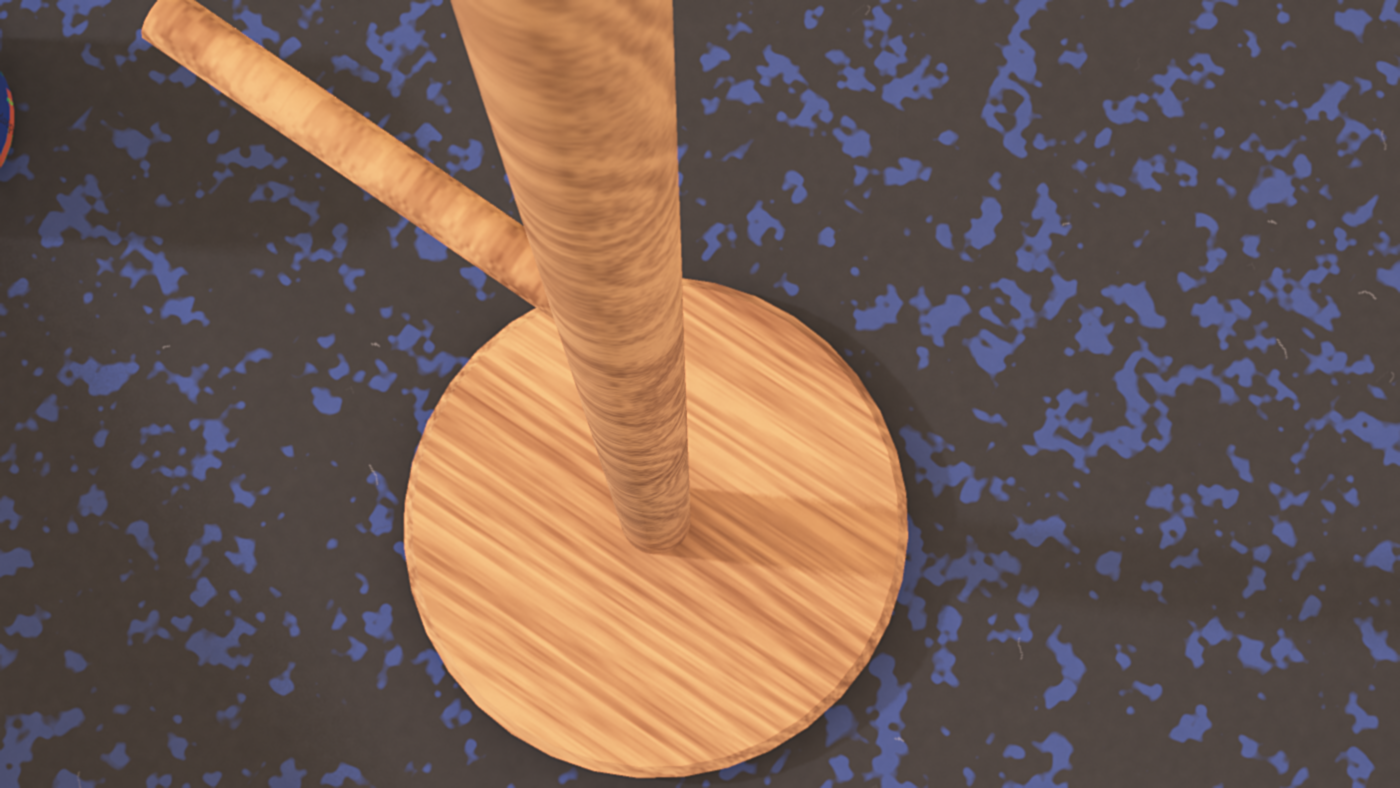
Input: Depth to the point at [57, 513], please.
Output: About 22.2 inches
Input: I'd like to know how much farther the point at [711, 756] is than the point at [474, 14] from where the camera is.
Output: About 14.7 inches
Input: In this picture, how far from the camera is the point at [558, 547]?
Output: About 21.5 inches
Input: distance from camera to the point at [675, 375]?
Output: About 12.7 inches
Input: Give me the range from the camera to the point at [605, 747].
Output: About 21.1 inches
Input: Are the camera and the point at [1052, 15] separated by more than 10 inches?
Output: Yes
